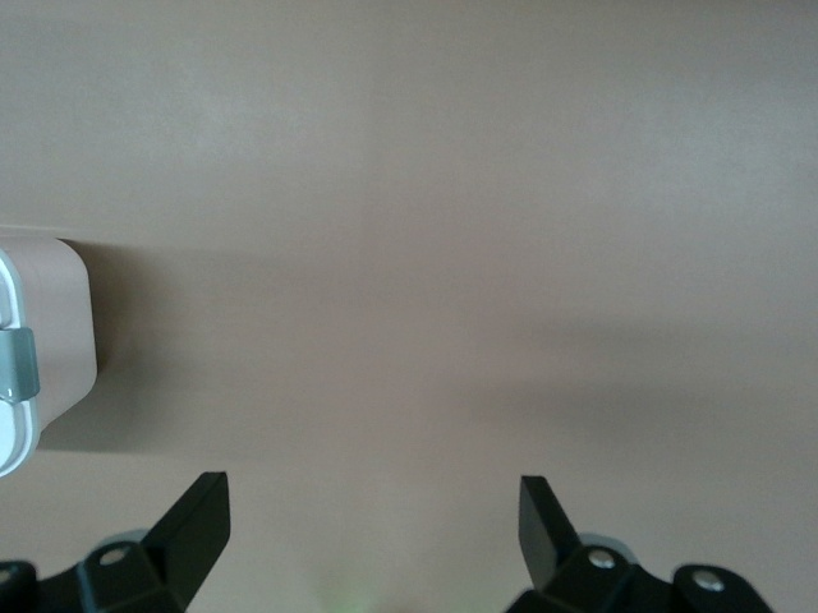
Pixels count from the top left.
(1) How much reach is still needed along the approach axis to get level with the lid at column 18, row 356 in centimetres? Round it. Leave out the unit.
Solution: 26
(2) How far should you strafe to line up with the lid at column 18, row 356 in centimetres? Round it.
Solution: 33 to the left
